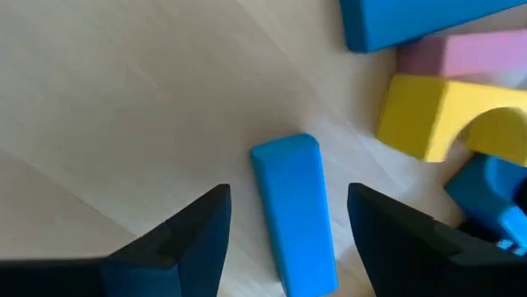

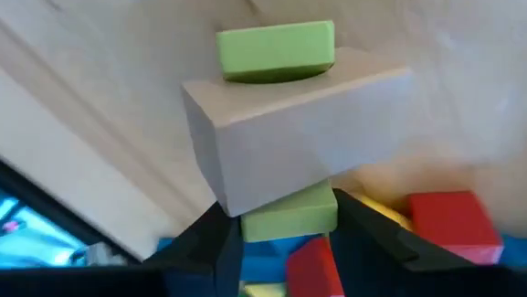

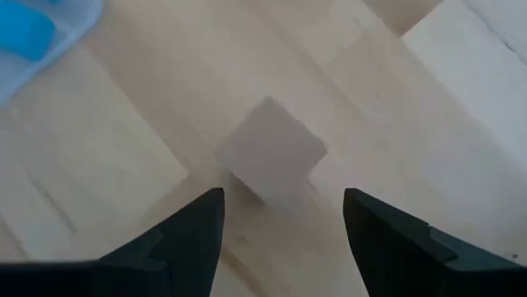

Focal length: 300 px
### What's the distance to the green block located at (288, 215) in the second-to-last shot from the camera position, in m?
0.087m

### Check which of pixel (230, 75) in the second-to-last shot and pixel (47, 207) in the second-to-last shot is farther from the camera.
Pixel (47, 207) in the second-to-last shot

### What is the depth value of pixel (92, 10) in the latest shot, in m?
0.174m

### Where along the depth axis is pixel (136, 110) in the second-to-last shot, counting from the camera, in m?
0.146m

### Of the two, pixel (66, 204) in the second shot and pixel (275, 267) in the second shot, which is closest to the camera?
Pixel (275, 267) in the second shot

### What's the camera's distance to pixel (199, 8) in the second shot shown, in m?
0.111m

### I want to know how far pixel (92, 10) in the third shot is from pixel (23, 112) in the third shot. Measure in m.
0.072m

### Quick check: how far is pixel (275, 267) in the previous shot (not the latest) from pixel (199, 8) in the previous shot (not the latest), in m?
0.137m

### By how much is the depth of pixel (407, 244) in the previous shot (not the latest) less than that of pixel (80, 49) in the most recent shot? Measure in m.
0.107m

